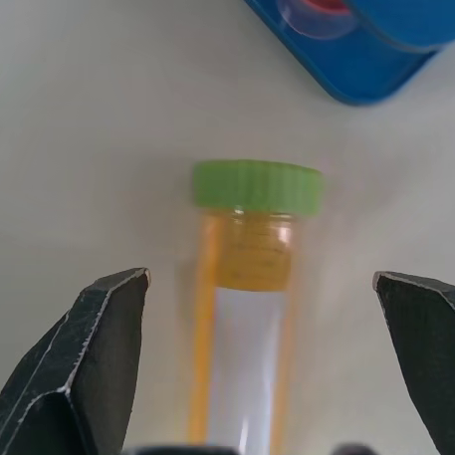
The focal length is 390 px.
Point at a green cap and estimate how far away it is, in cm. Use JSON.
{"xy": [261, 186], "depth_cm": 11.0}
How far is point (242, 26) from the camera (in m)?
0.138
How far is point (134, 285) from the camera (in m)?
0.090
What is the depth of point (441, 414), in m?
0.075
